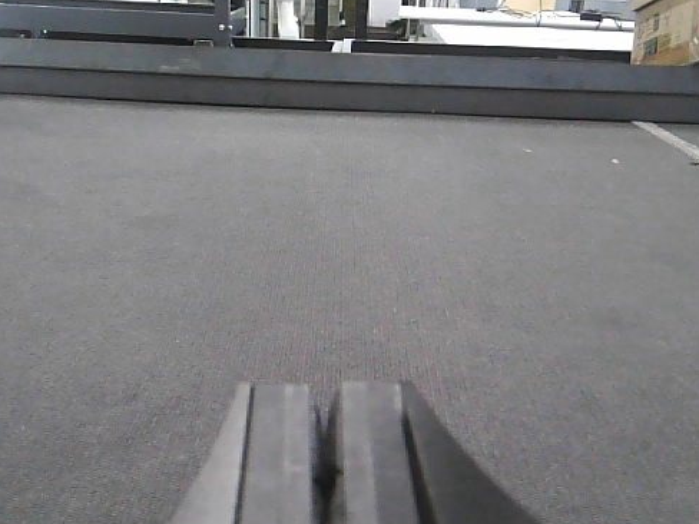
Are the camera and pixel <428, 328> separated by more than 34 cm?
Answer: yes
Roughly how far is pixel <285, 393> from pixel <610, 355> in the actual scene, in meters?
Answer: 0.363 m
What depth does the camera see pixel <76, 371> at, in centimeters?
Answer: 38.0 cm
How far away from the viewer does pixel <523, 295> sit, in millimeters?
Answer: 491 mm
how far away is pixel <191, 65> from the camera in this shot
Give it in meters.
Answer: 0.966 m
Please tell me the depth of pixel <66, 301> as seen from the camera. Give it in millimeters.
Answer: 452 mm
